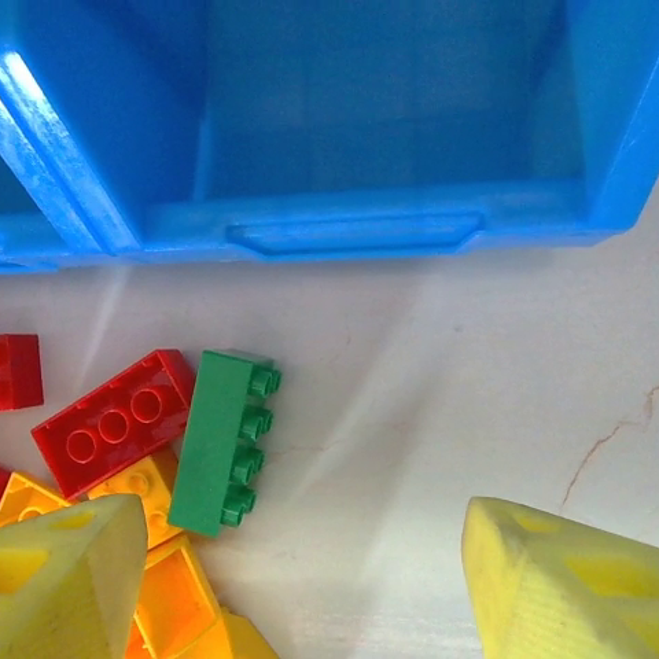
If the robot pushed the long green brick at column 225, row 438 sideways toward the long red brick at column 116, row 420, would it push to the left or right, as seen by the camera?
left

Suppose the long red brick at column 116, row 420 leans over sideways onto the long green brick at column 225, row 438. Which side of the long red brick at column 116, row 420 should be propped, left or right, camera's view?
right

